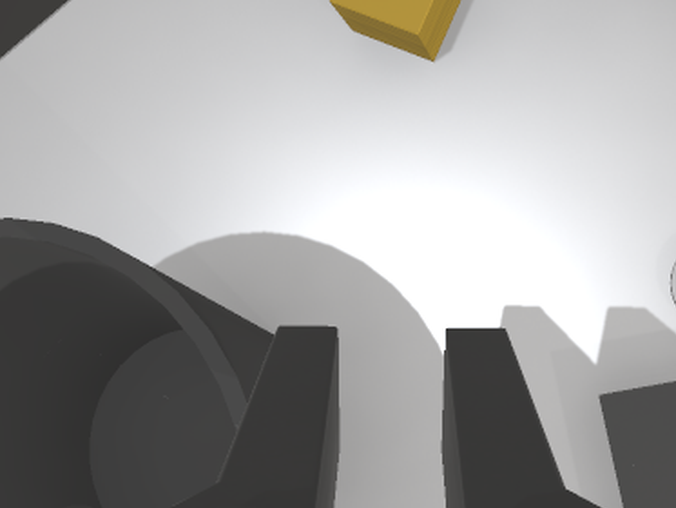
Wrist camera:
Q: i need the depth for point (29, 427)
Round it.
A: Roughly 22 centimetres.
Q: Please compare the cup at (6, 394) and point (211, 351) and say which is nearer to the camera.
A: Point (211, 351).
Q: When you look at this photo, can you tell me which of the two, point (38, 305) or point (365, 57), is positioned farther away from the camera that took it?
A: Point (365, 57).
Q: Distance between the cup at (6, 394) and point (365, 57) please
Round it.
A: Roughly 11 centimetres.
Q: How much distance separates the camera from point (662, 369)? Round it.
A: Roughly 21 centimetres.
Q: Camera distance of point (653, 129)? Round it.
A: Roughly 21 centimetres.
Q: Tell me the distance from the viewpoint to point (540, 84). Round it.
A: Roughly 22 centimetres.
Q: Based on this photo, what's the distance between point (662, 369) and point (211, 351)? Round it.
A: Roughly 11 centimetres.
